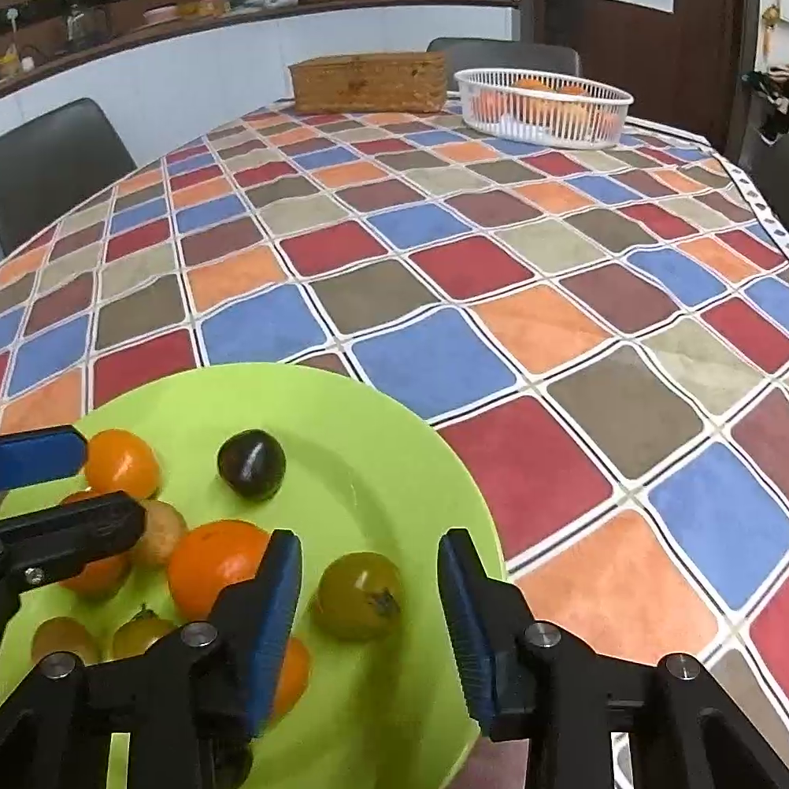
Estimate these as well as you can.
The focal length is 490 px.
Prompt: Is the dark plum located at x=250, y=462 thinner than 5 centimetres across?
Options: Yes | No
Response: Yes

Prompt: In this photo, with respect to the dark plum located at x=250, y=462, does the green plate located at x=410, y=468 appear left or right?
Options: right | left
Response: right

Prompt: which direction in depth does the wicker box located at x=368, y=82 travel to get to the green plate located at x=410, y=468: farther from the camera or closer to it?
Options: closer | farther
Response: closer

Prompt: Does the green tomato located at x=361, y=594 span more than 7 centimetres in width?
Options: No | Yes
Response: No

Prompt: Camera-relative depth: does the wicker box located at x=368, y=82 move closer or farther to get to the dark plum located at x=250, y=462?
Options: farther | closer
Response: closer

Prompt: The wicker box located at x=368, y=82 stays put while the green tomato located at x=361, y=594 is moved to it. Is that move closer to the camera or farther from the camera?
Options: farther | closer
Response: farther

